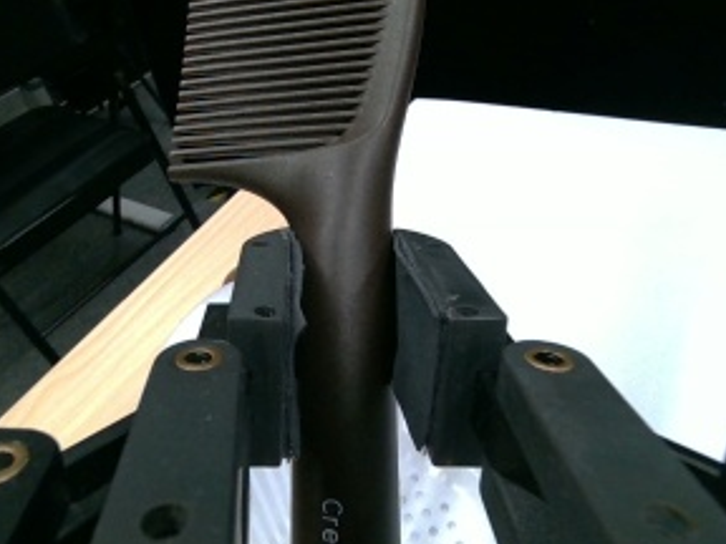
range to the point at column 205, row 358: 2.8 inches
depth of the point at column 543, row 180: 16.3 inches
the point at column 268, row 147 / the point at column 205, row 358 distance: 1.7 inches
